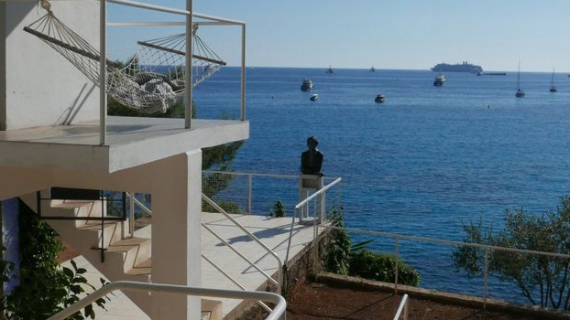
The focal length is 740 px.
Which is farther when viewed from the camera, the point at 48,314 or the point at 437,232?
the point at 437,232

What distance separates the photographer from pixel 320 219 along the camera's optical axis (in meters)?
14.3

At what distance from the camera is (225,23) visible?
277 inches

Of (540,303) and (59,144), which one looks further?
(540,303)

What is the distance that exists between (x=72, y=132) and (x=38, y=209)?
8.68ft

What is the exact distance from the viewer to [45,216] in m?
8.30

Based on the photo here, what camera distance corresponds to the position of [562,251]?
2063cm

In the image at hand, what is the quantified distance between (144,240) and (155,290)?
5304mm

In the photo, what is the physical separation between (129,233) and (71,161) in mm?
4196

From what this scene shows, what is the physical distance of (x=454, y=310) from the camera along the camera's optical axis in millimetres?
11736

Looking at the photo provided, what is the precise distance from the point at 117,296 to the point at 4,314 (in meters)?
5.77

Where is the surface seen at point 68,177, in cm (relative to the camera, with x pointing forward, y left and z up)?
(660, 192, -16)

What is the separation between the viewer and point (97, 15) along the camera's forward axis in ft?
23.3

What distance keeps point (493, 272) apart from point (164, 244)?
1541 cm

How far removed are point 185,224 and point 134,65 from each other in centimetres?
146

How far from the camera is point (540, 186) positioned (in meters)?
52.8

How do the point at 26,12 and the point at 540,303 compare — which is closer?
the point at 26,12

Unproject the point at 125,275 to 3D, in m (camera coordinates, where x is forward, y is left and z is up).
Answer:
(7.94, 1.70, -1.23)

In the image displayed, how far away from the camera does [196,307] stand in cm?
696

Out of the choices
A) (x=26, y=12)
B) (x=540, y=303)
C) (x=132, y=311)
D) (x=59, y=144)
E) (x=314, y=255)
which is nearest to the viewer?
(x=59, y=144)

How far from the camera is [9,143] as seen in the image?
505 cm

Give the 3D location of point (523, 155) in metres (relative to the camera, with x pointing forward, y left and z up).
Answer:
(66.93, -21.42, 0.40)

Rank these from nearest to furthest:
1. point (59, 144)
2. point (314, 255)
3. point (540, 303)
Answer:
point (59, 144)
point (314, 255)
point (540, 303)
